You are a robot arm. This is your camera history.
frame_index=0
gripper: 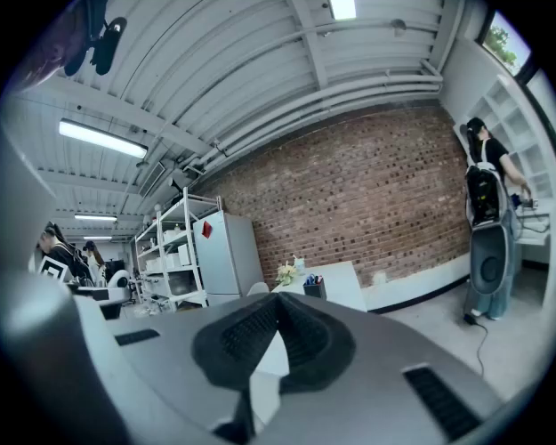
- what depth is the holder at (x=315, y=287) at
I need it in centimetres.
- Around 59 centimeters.
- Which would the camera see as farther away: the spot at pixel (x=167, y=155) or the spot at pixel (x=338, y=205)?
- The spot at pixel (x=167, y=155).
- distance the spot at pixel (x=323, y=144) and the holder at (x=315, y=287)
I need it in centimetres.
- Around 168 centimeters.
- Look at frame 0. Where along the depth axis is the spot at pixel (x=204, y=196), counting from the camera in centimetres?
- Around 232 centimeters.
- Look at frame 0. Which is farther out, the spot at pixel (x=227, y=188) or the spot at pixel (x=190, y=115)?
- The spot at pixel (x=227, y=188).
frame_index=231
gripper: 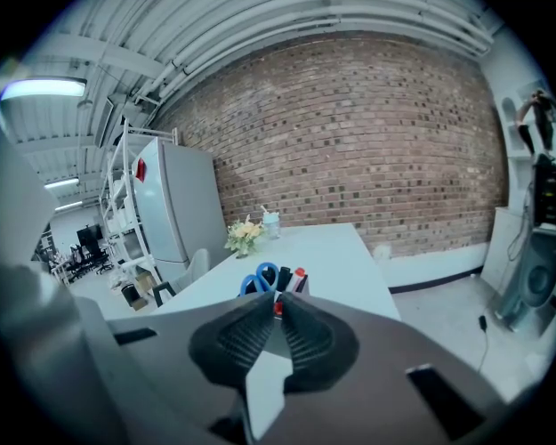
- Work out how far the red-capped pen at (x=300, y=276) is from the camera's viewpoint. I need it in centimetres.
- Around 19 centimeters.
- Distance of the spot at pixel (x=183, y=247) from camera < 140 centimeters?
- Yes.
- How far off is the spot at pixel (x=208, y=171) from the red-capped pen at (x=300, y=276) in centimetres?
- Around 123 centimeters.
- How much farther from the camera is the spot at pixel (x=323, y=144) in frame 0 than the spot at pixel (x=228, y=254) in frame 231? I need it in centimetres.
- 28 centimeters.
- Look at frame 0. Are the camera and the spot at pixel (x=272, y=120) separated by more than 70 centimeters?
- Yes.
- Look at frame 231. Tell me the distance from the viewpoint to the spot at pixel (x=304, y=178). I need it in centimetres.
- Around 100 centimeters.
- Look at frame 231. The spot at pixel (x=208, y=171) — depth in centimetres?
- Around 109 centimeters.
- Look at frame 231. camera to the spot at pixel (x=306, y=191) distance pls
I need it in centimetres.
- Around 102 centimeters.
